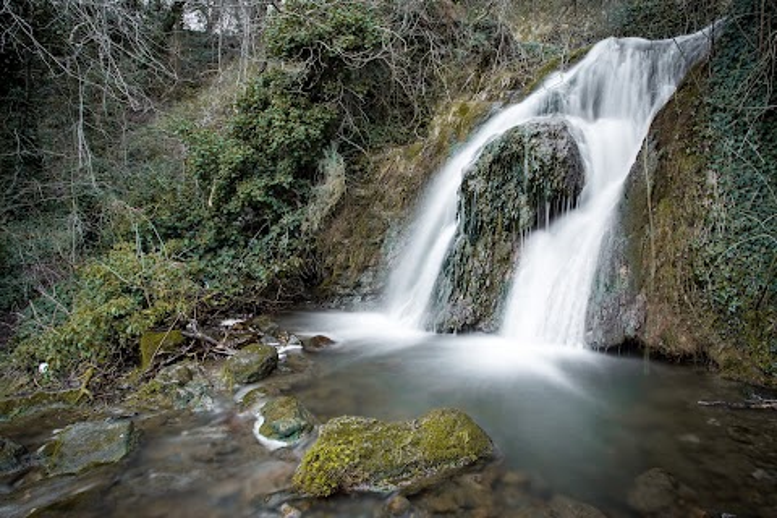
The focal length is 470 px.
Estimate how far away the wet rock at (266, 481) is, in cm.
294.7
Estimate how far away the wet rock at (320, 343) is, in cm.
543.6
